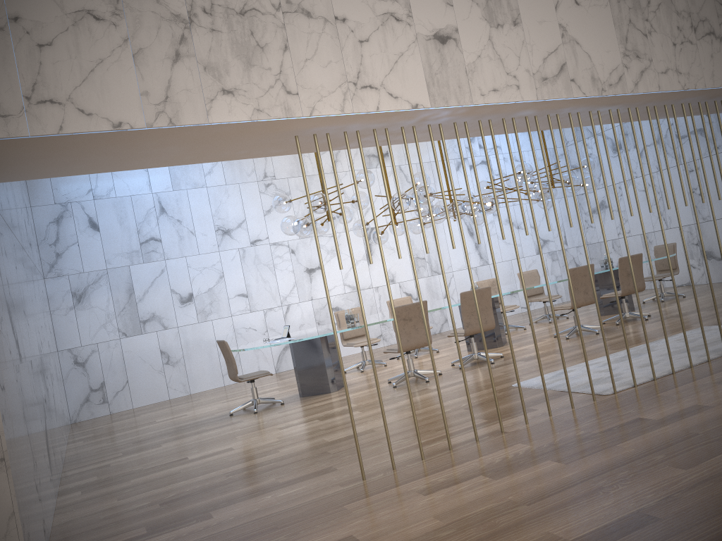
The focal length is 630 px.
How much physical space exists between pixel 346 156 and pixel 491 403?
824 cm

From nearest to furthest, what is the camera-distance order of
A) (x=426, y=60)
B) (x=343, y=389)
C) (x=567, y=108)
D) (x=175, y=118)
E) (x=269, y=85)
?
(x=175, y=118) < (x=269, y=85) < (x=426, y=60) < (x=567, y=108) < (x=343, y=389)

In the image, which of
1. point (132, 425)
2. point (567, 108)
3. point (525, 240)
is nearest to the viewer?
point (567, 108)

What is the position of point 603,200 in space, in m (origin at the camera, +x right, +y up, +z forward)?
(5.75, 1.66, 14.81)

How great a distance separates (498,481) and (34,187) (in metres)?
9.80

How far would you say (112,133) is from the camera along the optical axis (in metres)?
3.71

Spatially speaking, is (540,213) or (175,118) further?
(540,213)

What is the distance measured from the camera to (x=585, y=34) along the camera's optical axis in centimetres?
525

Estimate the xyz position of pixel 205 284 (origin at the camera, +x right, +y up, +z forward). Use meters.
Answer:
(-2.90, -0.27, 11.67)

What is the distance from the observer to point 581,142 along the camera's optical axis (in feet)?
49.7

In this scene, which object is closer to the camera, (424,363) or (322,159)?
(424,363)

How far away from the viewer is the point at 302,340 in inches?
301

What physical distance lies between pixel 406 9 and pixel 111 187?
26.9 feet

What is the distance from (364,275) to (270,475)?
27.0 ft

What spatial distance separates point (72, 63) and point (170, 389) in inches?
335

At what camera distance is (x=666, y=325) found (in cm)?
843

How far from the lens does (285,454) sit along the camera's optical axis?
218 inches

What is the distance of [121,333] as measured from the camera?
11005 millimetres

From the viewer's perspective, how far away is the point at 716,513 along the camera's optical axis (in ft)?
9.28

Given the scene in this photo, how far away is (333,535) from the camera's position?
3.46 meters

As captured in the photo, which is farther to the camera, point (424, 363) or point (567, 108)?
point (424, 363)

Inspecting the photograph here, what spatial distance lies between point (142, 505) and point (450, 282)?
9845 mm

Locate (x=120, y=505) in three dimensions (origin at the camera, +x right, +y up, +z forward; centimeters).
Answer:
(-189, -185, 492)
